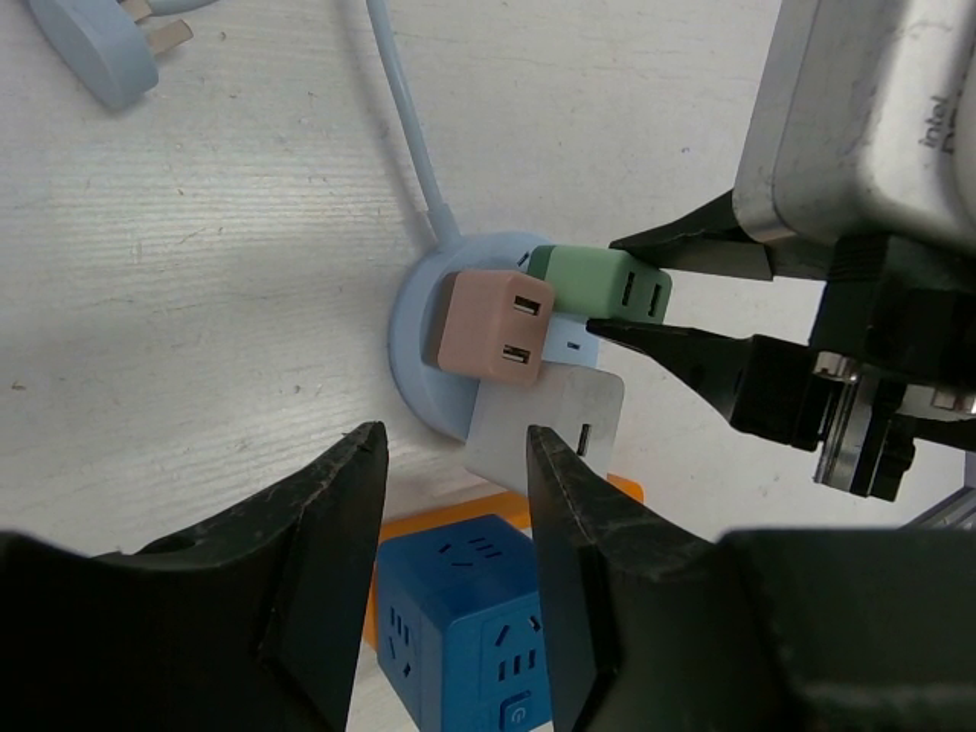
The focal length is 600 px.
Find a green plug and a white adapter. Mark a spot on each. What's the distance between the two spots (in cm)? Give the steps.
Green plug: at (601, 282), depth ≈ 21.8 cm
White adapter: at (574, 400), depth ≈ 22.1 cm
Difference in the image plane ≈ 4.4 cm
Depth difference = 22.1 - 21.8 = 0.3 cm
Total distance = sqrt(difference in the image plane^2 + depth difference^2) = sqrt(4.4^2 + 0.3^2) = 4.4 cm
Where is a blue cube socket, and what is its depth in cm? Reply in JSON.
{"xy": [462, 648], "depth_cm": 19.5}
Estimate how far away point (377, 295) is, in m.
0.267
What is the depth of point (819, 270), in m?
0.181
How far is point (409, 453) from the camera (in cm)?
28.3
